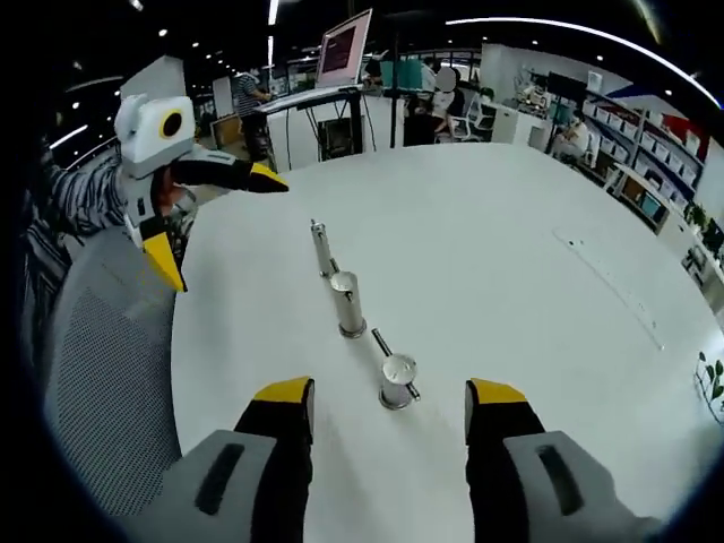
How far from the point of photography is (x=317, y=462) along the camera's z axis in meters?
0.134

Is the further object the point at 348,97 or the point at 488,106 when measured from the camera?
the point at 488,106

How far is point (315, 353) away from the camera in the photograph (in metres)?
0.200

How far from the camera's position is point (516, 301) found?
0.756ft

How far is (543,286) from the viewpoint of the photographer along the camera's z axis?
243 millimetres

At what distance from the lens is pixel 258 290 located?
25.0 cm

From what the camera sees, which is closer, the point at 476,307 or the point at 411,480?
the point at 411,480

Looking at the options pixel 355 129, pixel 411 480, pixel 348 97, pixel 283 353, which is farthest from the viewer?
pixel 355 129

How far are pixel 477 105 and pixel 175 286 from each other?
362.0 cm

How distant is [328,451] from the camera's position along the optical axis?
0.462 ft

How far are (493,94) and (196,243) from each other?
4638 millimetres

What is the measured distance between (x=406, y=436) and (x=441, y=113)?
2.480 m

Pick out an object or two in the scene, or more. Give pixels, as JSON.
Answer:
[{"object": "grey mesh chair", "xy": [102, 373]}]

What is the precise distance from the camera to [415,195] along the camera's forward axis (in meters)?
0.387

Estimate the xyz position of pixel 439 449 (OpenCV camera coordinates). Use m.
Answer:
(0.047, 0.128, 0.140)

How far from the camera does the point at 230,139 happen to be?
3.396 m

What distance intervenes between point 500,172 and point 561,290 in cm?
37.1

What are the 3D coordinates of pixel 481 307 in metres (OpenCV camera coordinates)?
(0.108, 0.031, 0.228)
